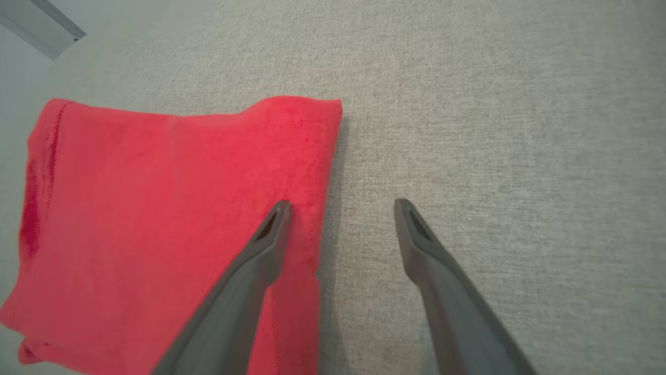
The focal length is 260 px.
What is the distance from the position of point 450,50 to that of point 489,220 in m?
0.104

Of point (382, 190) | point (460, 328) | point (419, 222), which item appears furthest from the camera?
point (382, 190)

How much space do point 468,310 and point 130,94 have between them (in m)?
0.310

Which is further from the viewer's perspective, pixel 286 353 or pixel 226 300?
pixel 286 353

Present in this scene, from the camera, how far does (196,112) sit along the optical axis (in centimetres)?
19.5

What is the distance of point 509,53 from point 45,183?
0.971 ft

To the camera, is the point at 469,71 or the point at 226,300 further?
the point at 469,71

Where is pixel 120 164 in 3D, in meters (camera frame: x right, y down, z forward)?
(-0.131, -0.013, 0.157)

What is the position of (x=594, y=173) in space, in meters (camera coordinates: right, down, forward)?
(0.114, -0.006, 0.106)

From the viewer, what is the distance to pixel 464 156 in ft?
0.407

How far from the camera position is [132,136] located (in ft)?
0.529

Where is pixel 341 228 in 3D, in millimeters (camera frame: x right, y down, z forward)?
(5, 21, 131)

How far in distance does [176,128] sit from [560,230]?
205 millimetres

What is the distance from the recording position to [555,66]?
127 millimetres

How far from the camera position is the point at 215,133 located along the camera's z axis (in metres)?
0.147

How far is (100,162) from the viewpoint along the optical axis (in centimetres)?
15.8

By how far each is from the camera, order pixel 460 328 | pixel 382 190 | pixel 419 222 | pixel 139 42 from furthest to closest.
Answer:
1. pixel 139 42
2. pixel 382 190
3. pixel 419 222
4. pixel 460 328

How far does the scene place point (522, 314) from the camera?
9.8 centimetres

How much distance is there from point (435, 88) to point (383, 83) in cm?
3.1

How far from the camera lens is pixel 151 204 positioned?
0.471 feet

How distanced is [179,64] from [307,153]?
0.192m

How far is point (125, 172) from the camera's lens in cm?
15.4

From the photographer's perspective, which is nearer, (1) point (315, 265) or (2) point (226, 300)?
(2) point (226, 300)
